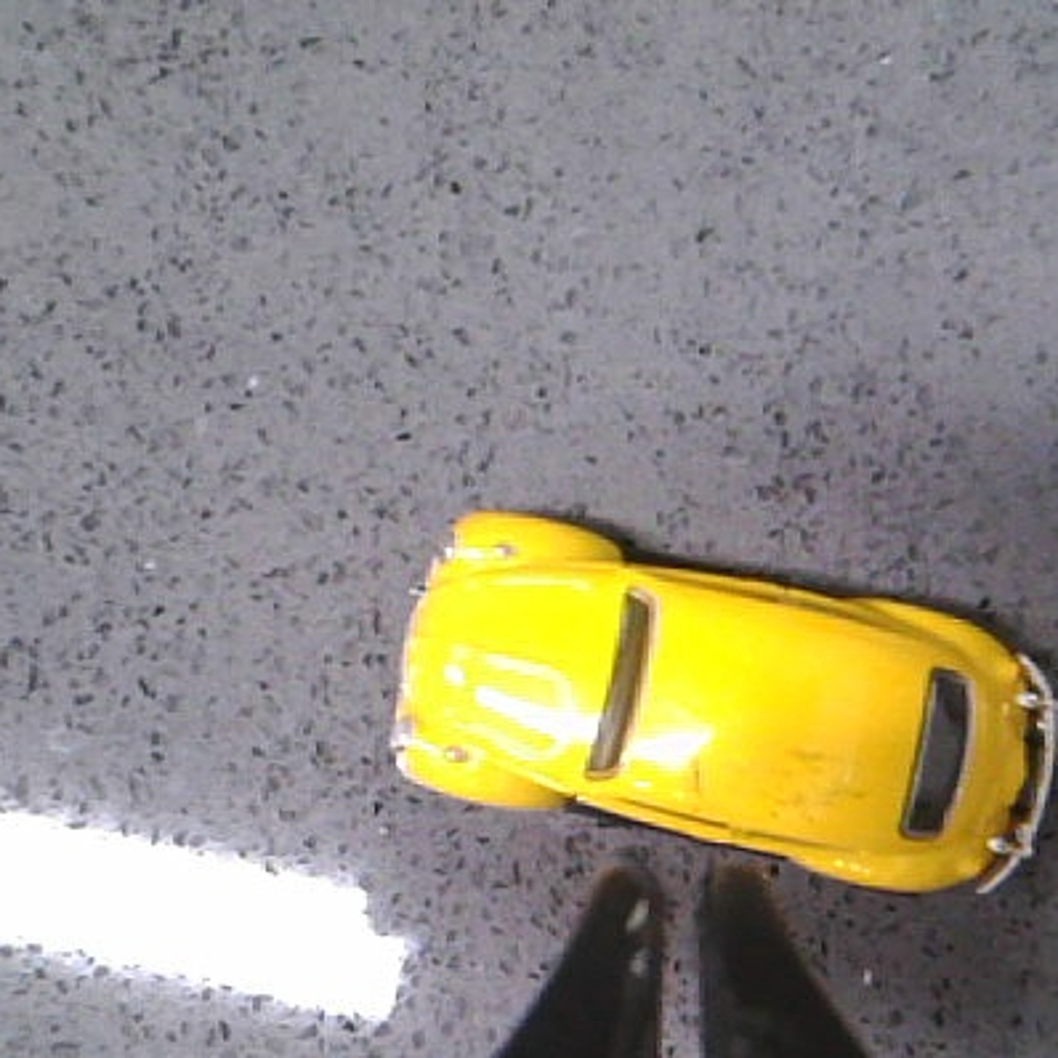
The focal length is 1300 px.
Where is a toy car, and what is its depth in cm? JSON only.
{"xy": [865, 742], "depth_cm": 19.7}
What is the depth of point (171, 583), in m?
0.234
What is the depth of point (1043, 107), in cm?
24.8
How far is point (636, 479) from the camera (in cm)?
23.9
